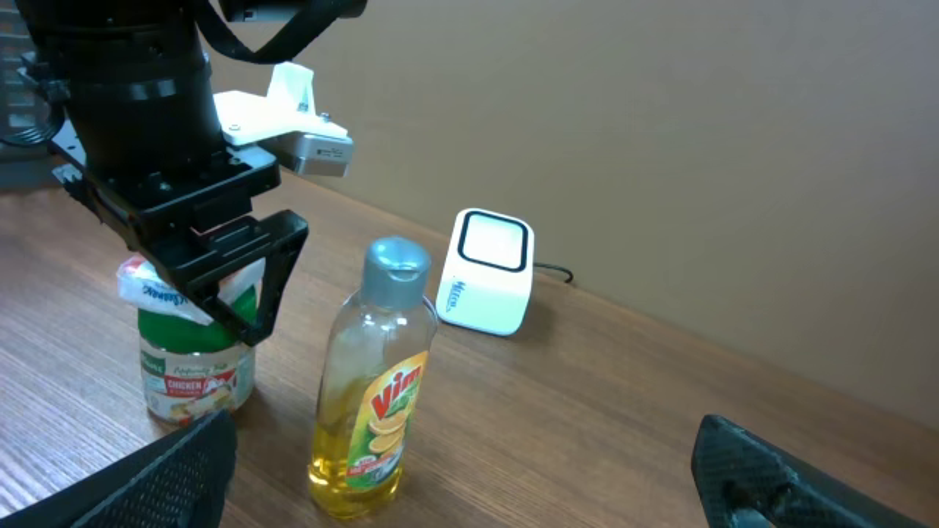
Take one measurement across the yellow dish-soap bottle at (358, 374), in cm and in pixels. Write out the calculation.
Real size ≈ 4.9 cm
Edges: (325, 366), (419, 389)
Size in the image = √((419 − 325)² + (389 − 366)²) = 97 px
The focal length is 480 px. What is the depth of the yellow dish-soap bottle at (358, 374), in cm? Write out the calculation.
Distance = focal length × real size ÷ size in the image = 480 × 4.9 ÷ 97 = 24.2 cm
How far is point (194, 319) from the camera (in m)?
0.267
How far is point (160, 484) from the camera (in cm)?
7.2
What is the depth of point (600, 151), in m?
0.572
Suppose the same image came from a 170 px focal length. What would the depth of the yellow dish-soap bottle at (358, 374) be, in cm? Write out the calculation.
Distance = focal length × real size ÷ size in the image = 170 × 4.9 ÷ 97 = 8.6 cm
